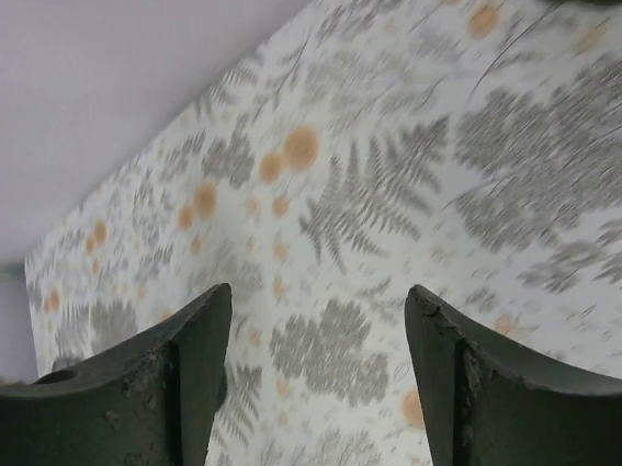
Taking depth into account, the spot at (213, 49) and the spot at (542, 140) are 12.5 inches apart.
Along the camera's viewing axis, the spot at (542, 140) is 10.3 inches out.
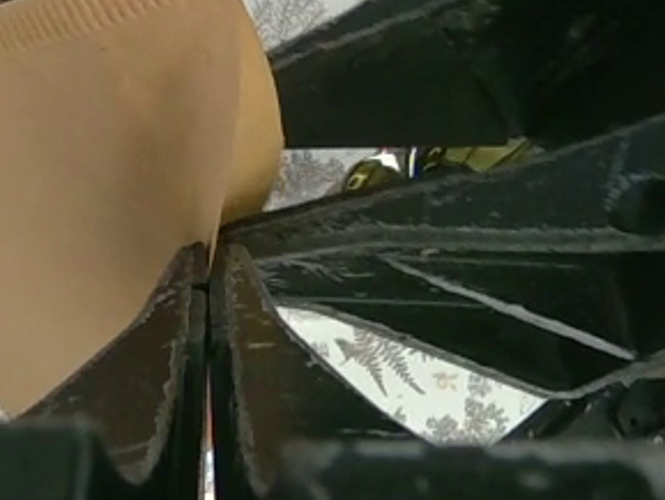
Taking depth into account, the spot at (1, 91) and the spot at (155, 395) are 3.0 inches apart.
Along the camera's viewing axis, the spot at (155, 395) is 3.4 inches out.
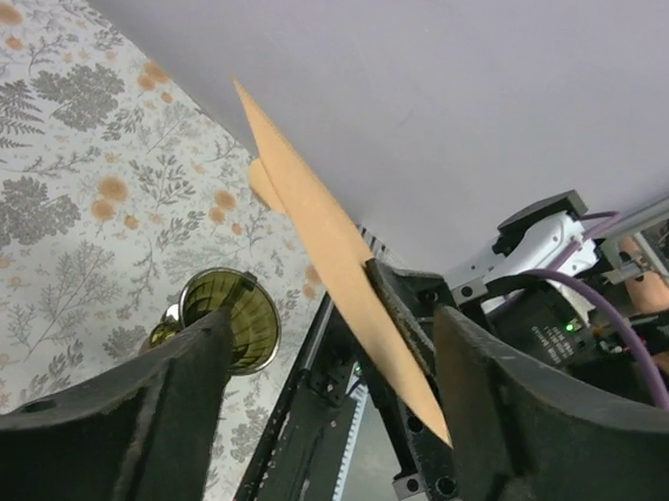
Taking depth into account, the spot at (205, 302) and the spot at (297, 382) are 11.6 inches apart.
Along the camera's viewing axis, the spot at (297, 382) is 27.6 inches out.
